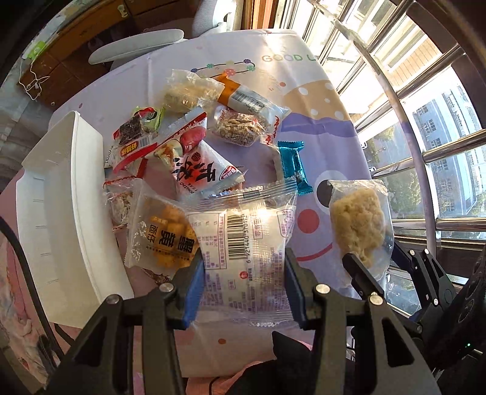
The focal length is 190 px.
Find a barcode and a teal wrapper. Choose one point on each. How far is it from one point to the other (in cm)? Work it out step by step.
Barcode: pixel (235, 233), depth ≈ 10.7 cm
Teal wrapper: pixel (289, 150), depth ≈ 21.4 cm
Offset in the image plane ≈ 10.3 cm
Depth offset = 21.4 − 10.7 = 10.7 cm
Straight-line distance = √(offset in the image plane² + depth offset²) = √(10.3² + 10.7²) = 14.9 cm
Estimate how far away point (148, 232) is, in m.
0.19
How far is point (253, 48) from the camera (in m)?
0.27
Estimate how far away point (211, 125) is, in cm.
25.4
